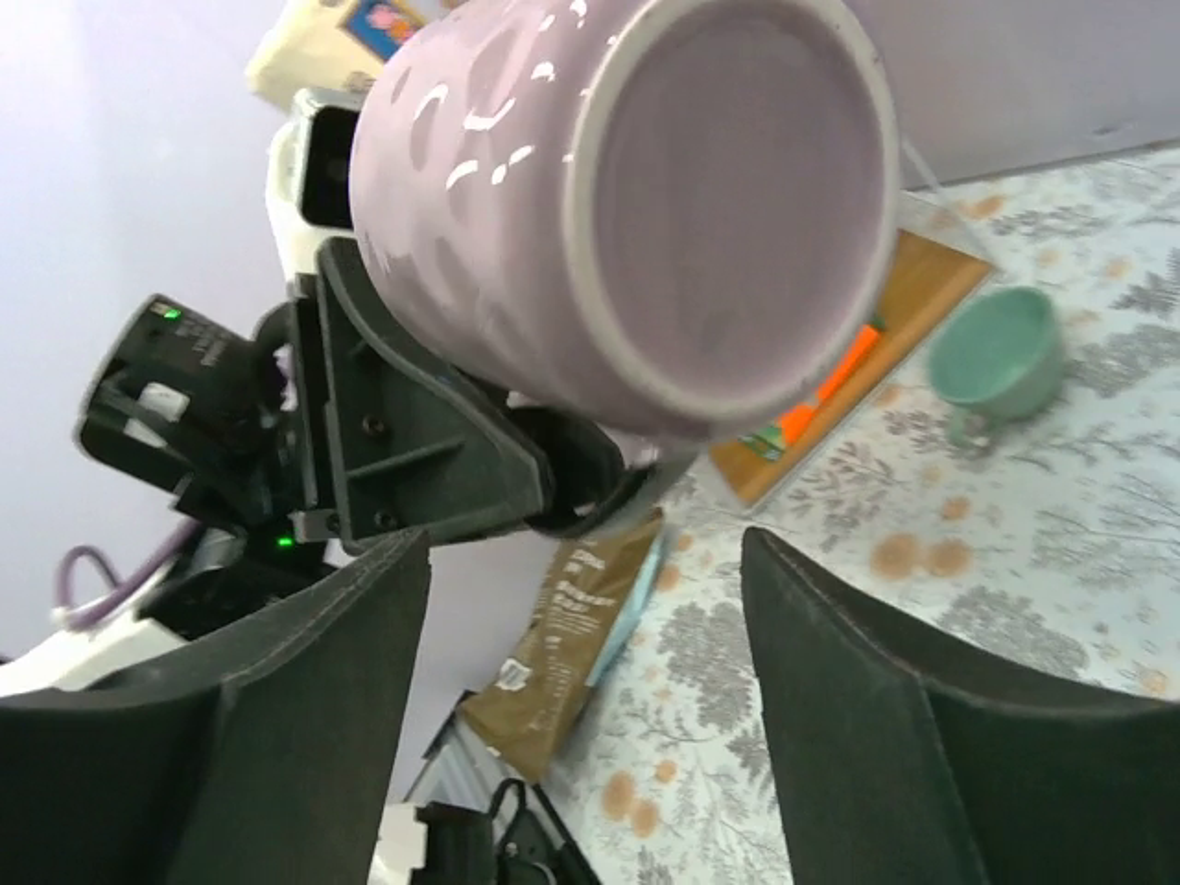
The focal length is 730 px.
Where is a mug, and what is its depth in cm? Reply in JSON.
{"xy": [624, 203], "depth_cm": 10.6}
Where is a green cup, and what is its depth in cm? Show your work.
Pixel: (998, 358)
Opposite edges: (978, 300), (1016, 420)
Apparent span = sqrt((1016 - 978)**2 + (420 - 300)**2) = 126 px
True span ~ 9.2 cm
Distance from the camera = focal length * true span / apparent span = 730 * 9.2 / 126 = 53.3 cm
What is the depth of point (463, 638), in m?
0.859
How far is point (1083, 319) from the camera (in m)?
0.515
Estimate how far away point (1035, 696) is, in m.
0.066
